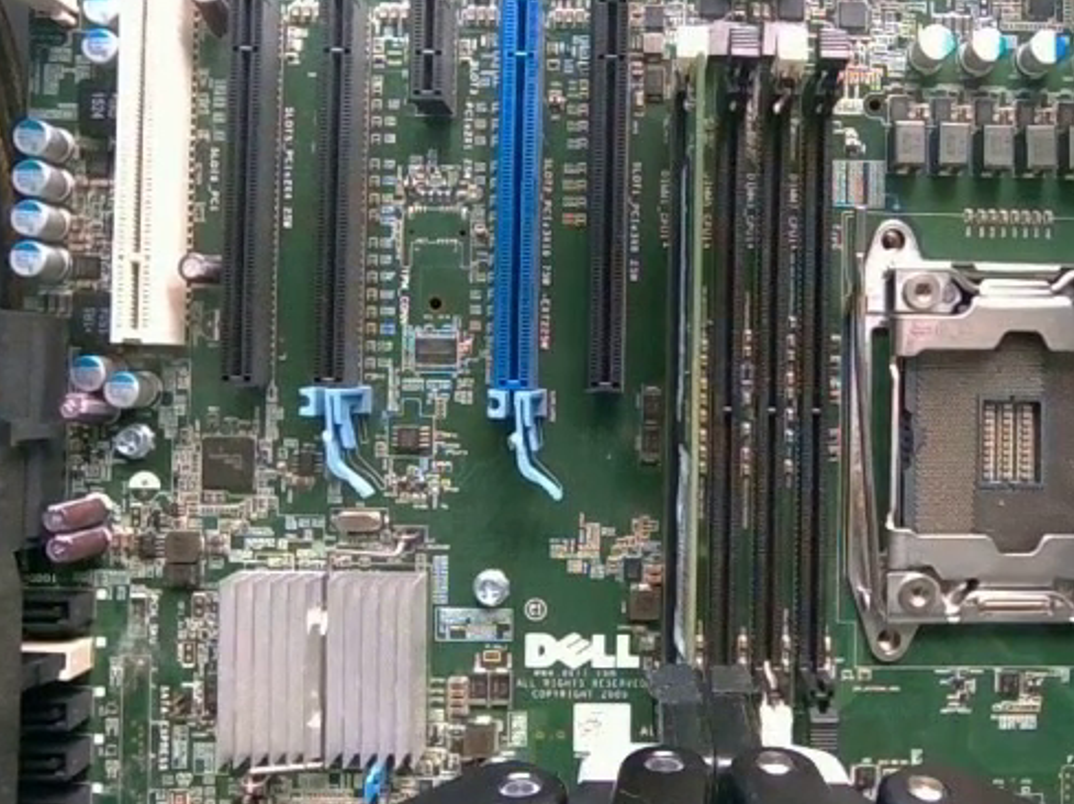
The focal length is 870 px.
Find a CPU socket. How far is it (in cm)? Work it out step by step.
Position in the image: (1009, 425)
Endpoints: (1019, 264), (1019, 622)
Size in pixels = 622 - 264 = 358 px
Real size ≈ 8.4 cm
Depth = focal length × real size / size in pixels = 870 × 8.4 / 358 = 20.4 cm
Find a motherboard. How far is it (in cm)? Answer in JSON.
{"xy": [600, 260], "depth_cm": 19.9}
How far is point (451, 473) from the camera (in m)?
0.202
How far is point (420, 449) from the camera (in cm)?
20.1
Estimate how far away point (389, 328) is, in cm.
20.2
